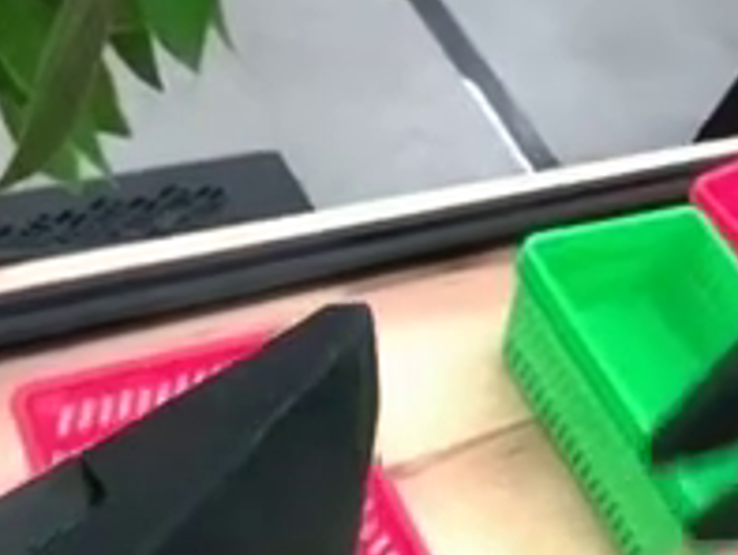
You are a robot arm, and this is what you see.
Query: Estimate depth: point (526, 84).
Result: about 88.6 inches
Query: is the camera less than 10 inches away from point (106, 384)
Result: no
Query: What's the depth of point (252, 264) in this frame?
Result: about 22.6 inches
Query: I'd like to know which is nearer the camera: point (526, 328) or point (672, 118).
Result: point (526, 328)
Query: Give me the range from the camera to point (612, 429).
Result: about 20.6 inches
